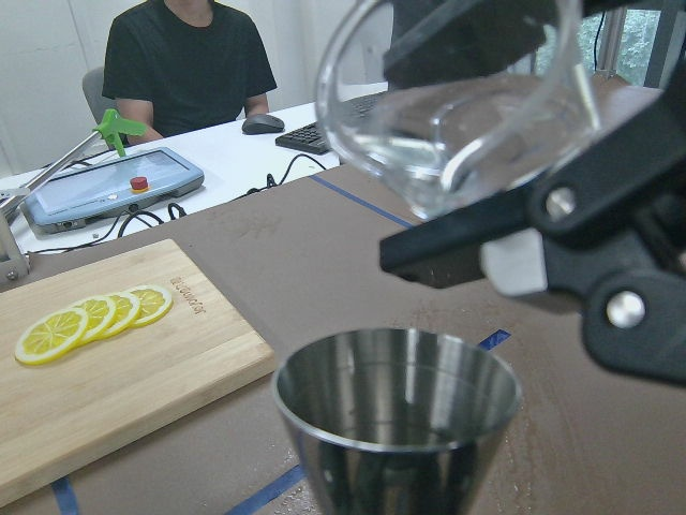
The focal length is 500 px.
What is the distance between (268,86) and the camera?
1656mm

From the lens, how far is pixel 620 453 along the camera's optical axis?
0.308 meters

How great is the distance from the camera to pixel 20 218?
0.881 m

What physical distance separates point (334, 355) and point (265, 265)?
0.322m

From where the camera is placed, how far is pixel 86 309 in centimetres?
42.0

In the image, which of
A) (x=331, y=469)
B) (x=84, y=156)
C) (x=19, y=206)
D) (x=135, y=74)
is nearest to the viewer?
(x=331, y=469)

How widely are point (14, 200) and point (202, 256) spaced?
504 millimetres

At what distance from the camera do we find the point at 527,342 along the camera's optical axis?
1.305ft

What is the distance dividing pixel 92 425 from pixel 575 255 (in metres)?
0.336

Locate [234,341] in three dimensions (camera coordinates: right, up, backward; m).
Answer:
(-0.086, -0.064, -0.391)

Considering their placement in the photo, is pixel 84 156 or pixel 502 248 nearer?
pixel 502 248

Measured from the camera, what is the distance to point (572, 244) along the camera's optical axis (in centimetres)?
8.3

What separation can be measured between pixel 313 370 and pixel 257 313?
0.844 feet

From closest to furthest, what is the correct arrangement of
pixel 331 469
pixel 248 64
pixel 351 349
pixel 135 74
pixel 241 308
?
pixel 331 469
pixel 351 349
pixel 241 308
pixel 135 74
pixel 248 64

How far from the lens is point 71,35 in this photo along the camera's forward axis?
2.087 m

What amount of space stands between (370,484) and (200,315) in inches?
12.02

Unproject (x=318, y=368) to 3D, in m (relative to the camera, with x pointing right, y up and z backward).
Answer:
(-0.010, -0.044, -0.203)

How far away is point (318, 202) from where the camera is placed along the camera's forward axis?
646 mm

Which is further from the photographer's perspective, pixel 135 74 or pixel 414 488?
pixel 135 74

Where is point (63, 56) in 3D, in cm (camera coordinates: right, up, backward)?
(-118.4, 86.3, -210.0)

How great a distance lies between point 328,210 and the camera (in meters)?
0.623

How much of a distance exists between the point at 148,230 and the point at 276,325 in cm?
26.0
